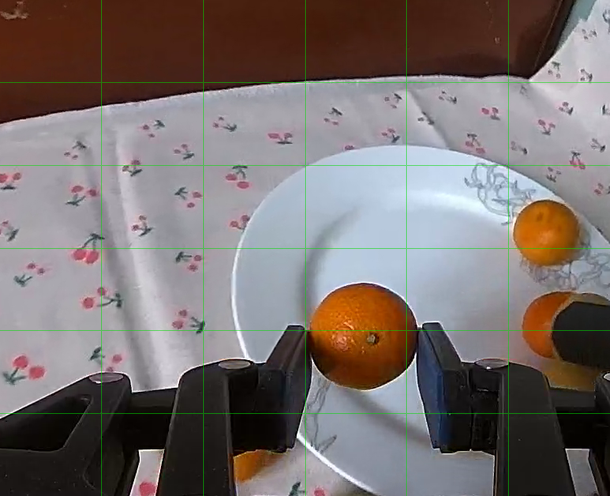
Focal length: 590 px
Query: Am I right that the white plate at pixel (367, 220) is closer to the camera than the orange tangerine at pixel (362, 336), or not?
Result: no
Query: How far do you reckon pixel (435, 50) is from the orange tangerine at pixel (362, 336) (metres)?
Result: 0.30
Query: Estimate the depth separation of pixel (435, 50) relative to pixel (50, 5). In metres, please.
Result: 0.12
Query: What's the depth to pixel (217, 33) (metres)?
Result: 0.32
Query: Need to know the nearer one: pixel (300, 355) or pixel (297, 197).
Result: pixel (300, 355)
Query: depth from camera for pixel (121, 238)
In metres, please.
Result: 0.27
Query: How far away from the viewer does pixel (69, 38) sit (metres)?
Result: 0.28
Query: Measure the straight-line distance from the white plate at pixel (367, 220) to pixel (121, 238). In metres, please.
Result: 0.12
